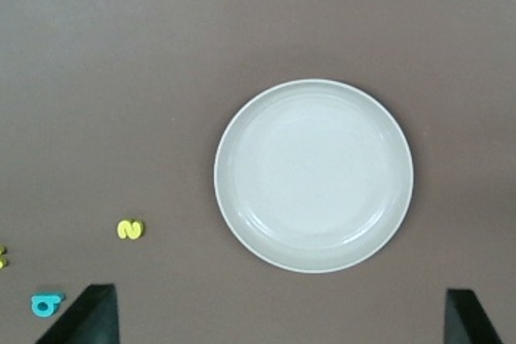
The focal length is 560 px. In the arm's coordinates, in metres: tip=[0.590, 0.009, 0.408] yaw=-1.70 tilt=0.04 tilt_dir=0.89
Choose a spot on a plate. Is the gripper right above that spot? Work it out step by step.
Plate: pixel (314, 161)
Going straight down, the gripper lands at: (322, 118)
Offset right in the image: about -0.008 m
Offset up in the image: about -0.044 m
Image right, in the arm's axes = (cos(yaw), sin(yaw)) = (cos(-1.70), sin(-1.70)) = (-0.129, -0.992)
Image up, in the arm's axes = (-sin(yaw), cos(yaw)) = (0.992, -0.129)
Move = offset right * image right + offset up * image up = -0.008 * (-0.129, -0.992) + (-0.044) * (0.992, -0.129) = (-0.043, 0.014) m
New position = tip + move = (0.590, 0.009) + (-0.043, 0.014) = (0.547, 0.023) m
Distance to move = sqrt((-0.043)^2 + 0.014^2) = 0.045 m
Lined up (within 0.02 m)? 0.045 >= 0.02, so no
